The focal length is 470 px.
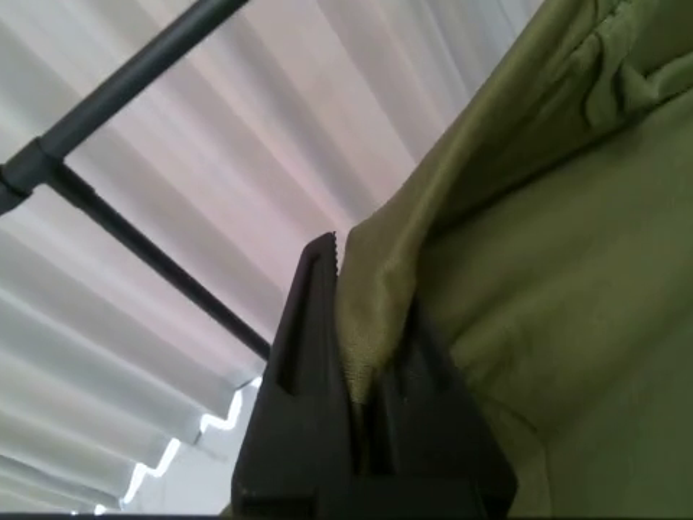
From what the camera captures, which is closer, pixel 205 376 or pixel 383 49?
pixel 383 49

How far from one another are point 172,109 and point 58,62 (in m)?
0.247

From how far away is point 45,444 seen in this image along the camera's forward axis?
1392mm

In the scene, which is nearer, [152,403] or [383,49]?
[383,49]

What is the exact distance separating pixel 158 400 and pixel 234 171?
32.52 inches

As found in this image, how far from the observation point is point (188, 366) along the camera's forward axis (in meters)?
1.517

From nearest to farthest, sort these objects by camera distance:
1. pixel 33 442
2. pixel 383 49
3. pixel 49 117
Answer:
pixel 49 117 < pixel 383 49 < pixel 33 442

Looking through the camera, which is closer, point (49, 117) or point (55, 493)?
point (49, 117)

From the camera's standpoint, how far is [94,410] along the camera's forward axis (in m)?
1.404

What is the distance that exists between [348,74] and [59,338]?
1.063 meters

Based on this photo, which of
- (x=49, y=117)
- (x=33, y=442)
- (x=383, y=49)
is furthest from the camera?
(x=33, y=442)

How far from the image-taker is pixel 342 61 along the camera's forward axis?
3.665 ft

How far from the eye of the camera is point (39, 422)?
4.400ft

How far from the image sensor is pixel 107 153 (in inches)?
41.64

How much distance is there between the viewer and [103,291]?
1.272m

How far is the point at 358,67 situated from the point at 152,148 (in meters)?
0.536

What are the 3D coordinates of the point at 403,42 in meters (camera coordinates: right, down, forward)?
(0.133, -0.518, 1.131)

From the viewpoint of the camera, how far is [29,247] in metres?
1.122

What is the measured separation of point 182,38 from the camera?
0.475 m

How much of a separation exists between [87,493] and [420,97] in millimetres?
1682

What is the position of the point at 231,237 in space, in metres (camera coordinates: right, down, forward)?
(-0.330, -0.064, 1.318)

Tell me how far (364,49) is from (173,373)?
3.670 feet

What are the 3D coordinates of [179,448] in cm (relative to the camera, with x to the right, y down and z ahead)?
(-59.6, 67.4, 161.4)
